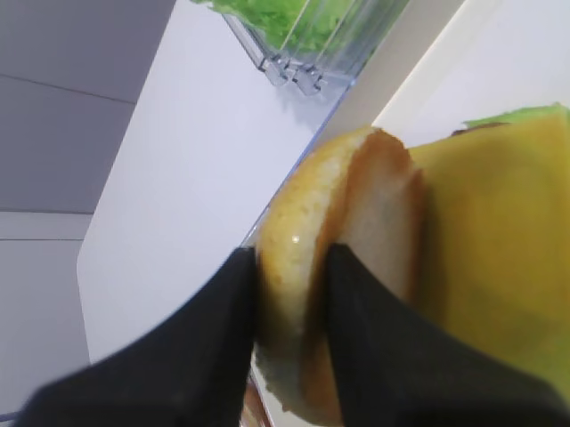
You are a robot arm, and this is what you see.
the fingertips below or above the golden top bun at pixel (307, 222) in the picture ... below
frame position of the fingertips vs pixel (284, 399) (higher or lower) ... higher
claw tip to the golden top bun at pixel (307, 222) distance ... 0.023 m
